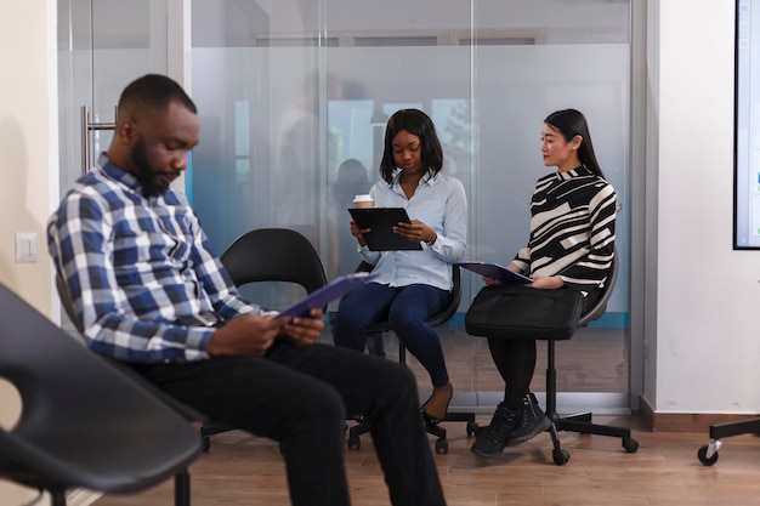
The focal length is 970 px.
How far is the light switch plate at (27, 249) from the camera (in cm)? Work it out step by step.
Endpoints: (26, 232), (26, 263)
Physical span ≈ 8.6 cm
Span in the image = 263 - 232 = 31 px
Distance = focal length * physical span / span in the image = 970 * 8.6 / 31 = 269.1 cm
